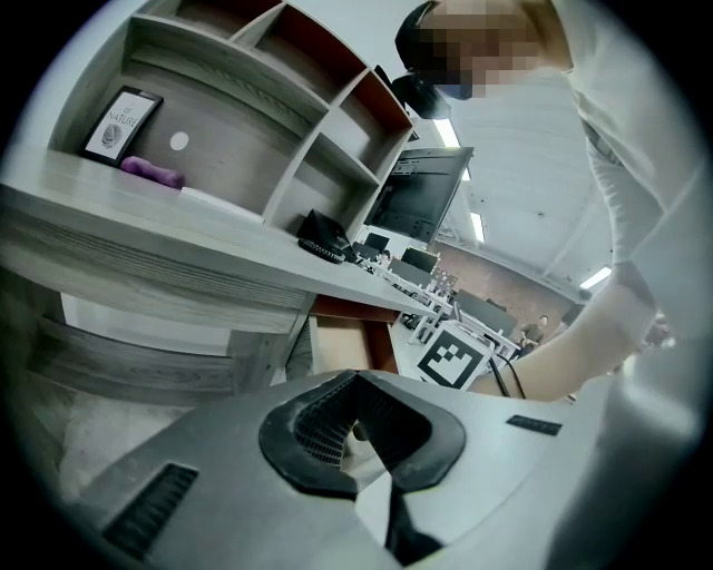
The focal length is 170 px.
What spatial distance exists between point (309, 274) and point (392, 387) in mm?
100

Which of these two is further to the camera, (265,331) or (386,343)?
(386,343)

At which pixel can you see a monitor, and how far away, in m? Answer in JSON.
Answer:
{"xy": [419, 199], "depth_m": 0.936}

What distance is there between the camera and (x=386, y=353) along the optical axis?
0.327 metres

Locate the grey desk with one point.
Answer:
(168, 239)

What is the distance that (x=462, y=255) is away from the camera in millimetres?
4630

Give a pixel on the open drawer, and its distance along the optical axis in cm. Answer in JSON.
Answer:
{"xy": [345, 340], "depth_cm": 31.3}

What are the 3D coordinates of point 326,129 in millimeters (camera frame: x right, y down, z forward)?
(-89, -503, 424)

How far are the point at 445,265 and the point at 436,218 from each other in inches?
187.91

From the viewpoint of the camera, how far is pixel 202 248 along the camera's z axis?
7.2 cm

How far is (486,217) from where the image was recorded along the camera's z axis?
3.001 meters

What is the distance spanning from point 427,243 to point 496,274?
4.741 m

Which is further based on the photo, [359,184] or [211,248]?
[359,184]

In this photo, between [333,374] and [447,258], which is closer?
[333,374]

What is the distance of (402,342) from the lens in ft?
7.609

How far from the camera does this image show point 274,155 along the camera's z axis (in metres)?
0.391

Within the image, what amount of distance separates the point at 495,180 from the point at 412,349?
2.976 metres

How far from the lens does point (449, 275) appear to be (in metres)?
2.333

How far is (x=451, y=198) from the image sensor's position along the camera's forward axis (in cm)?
80.9

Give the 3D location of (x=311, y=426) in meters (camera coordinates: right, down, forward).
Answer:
(-0.020, 0.067, 0.064)
